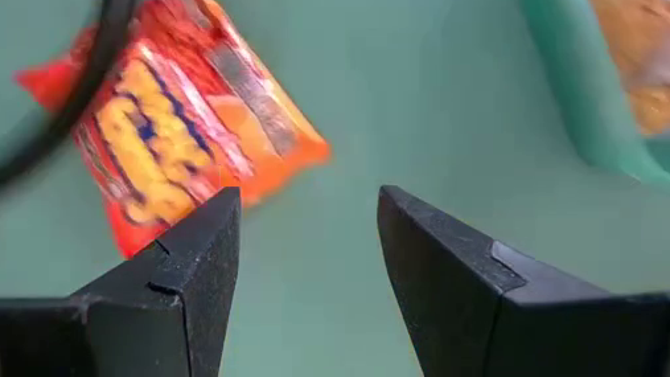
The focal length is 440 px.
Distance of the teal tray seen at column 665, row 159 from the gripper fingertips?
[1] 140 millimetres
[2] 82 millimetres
[1]
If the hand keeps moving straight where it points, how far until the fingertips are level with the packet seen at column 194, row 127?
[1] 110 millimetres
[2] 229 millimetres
[1]
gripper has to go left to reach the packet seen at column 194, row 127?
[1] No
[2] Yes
[2]
